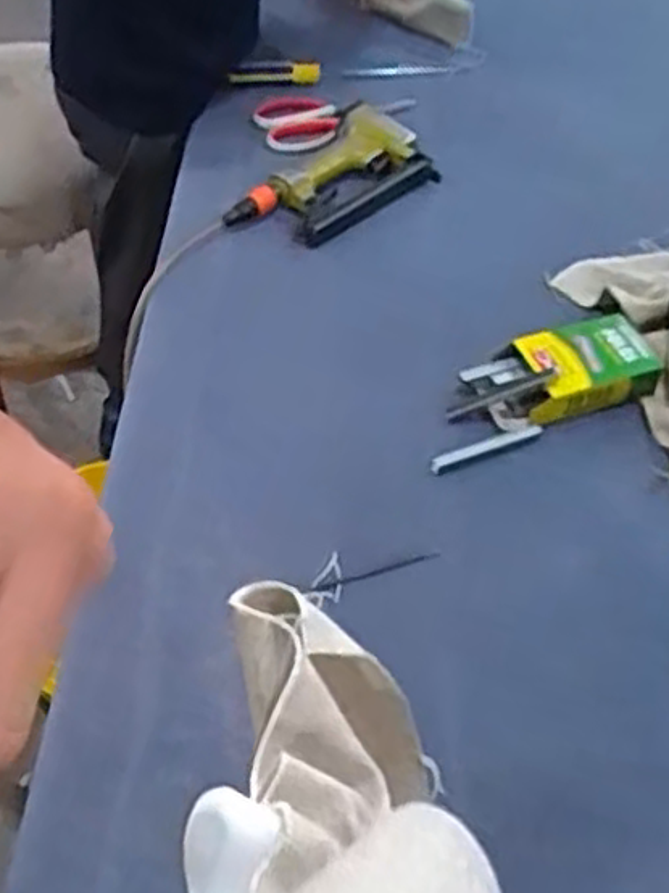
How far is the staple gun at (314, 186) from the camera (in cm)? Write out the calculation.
Opposite edges: (226, 228), (407, 127)
True size across the line of sight ~ 22.4 cm
Size in the image = sqrt((407 - 226)**2 + (228 - 127)**2) = 207 px
Focal length ~ 1020 px
Depth = focal length * true size / size in the image = 1020 * 22.4 / 207 = 110.4 cm
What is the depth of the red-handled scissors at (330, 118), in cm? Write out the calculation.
Opposite edges: (251, 118), (411, 110)
True size across the line of sight ~ 19.1 cm
Size in the image = sqrt((411 - 251)**2 + (118 - 110)**2) = 160 px
Depth = focal length * true size / size in the image = 1020 * 19.1 / 160 = 121.8 cm
